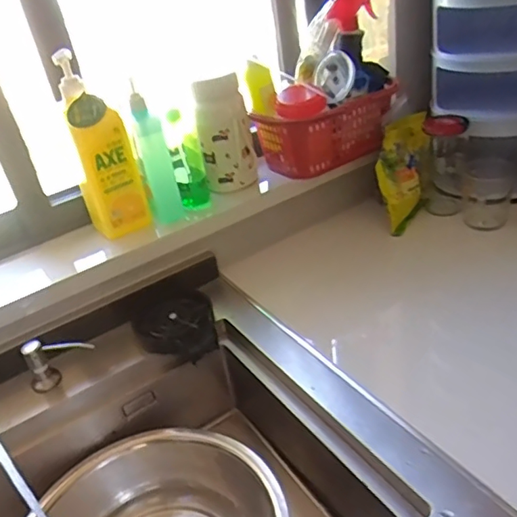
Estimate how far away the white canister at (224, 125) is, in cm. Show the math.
Opposite edges: (212, 78), (237, 190)
True span: about 20.1 cm
Apparent span = sqrt((237 - 212)^2 + (190 - 78)^2) = 115 px
Focal length: about 530 px
Distance = focal length * true span / apparent span = 530 * 20.1 / 115 = 92.6 cm
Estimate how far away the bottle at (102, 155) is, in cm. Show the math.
Opposite edges: (67, 48), (125, 234)
True span: about 30.0 cm
Apparent span = sqrt((125 - 67)^2 + (234 - 48)^2) = 195 px
Distance = focal length * true span / apparent span = 530 * 30.0 / 195 = 81.5 cm
